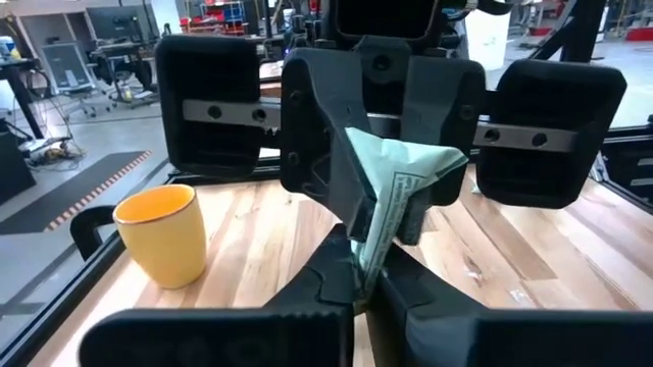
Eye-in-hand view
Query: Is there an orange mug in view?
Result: Yes.
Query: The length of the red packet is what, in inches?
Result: No red packet visible.
